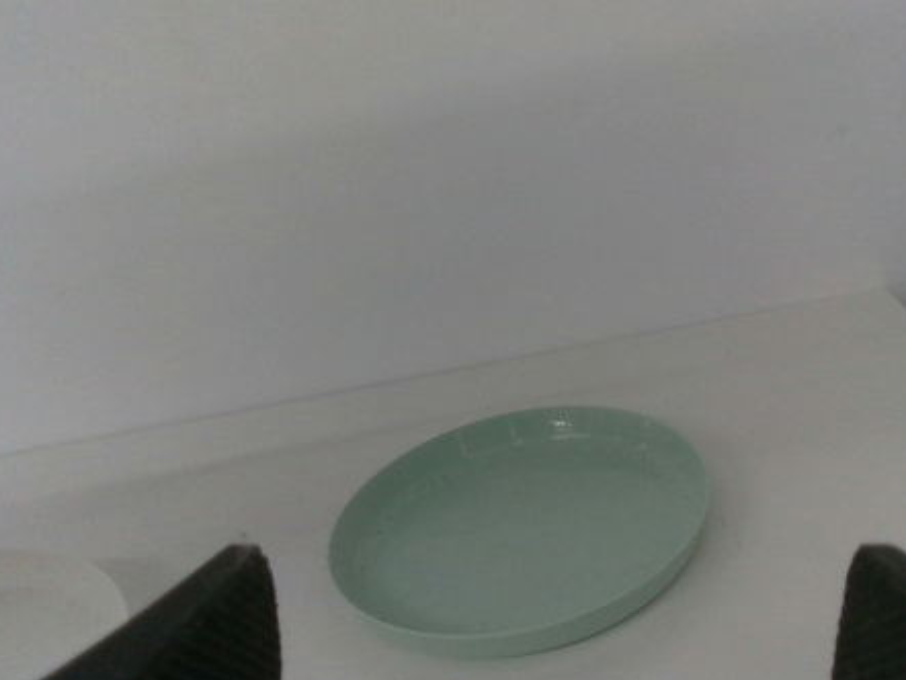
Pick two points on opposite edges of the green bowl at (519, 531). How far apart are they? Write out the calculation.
True span: about 18.1 cm
Edges: (335, 580), (709, 486)
Span in the image = sqrt((709 - 335)^2 + (580 - 486)^2) = 386 px
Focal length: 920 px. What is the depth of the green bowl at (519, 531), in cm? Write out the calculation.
Depth = focal length * true span / span in the image = 920 * 18.1 / 386 = 43.1 cm
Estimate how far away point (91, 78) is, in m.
0.571
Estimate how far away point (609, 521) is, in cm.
44.3
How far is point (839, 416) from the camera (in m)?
0.495
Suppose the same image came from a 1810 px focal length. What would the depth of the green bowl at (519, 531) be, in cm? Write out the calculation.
Depth = focal length * true span / span in the image = 1810 * 18.1 / 386 = 84.9 cm
